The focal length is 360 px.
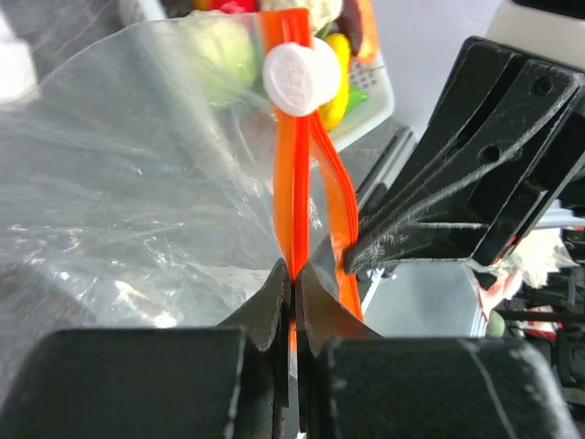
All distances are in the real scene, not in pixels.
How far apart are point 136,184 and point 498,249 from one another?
1.043 ft

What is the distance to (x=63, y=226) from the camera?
0.30m

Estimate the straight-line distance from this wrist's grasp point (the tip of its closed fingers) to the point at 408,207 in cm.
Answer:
5.9

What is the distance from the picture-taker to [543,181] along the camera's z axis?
0.17 metres

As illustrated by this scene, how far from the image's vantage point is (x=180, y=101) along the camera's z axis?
383mm

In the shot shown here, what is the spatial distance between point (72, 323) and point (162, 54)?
0.880ft

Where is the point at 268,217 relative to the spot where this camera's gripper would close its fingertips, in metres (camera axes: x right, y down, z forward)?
(-0.036, -0.024, 0.313)

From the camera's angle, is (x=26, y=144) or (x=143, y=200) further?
(x=143, y=200)

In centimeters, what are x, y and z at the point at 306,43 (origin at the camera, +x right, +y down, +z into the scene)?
(0.2, -4.8, 9.6)

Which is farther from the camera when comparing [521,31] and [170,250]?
[170,250]

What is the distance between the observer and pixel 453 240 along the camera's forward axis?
0.644ft

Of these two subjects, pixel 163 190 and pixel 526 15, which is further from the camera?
pixel 163 190

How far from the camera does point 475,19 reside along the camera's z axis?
0.61 m

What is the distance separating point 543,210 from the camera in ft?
0.59

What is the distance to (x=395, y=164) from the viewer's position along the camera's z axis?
0.74 meters

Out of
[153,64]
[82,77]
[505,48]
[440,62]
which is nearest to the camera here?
[505,48]

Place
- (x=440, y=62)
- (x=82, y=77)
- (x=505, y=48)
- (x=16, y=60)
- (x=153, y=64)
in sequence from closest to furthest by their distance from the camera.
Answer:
(x=505, y=48), (x=16, y=60), (x=82, y=77), (x=153, y=64), (x=440, y=62)

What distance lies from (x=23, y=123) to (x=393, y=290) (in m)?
0.59

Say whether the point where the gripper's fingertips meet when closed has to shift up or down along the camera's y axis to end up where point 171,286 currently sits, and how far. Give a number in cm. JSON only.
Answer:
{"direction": "down", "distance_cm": 4.8}

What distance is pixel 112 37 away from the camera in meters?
0.36

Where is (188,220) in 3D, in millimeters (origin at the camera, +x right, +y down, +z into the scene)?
(-118, 0, 389)

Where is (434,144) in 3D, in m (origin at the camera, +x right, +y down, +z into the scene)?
(0.066, -0.037, 0.171)

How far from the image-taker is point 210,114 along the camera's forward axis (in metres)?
0.39

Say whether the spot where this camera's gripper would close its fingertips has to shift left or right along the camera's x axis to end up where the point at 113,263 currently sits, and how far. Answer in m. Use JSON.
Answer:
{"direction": "left", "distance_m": 0.168}

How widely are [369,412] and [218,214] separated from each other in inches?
15.76

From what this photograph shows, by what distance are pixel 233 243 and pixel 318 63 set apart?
1.140 ft

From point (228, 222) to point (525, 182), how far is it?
319 mm
